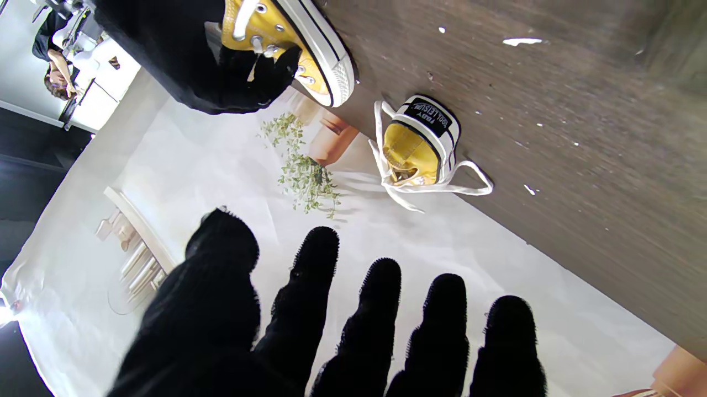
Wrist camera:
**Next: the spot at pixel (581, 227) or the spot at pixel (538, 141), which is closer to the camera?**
The spot at pixel (538, 141).

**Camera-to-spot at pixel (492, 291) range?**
50.2 centimetres.

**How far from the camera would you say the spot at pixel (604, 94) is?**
14.7 centimetres.

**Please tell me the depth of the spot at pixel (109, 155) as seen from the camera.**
83.2 centimetres.

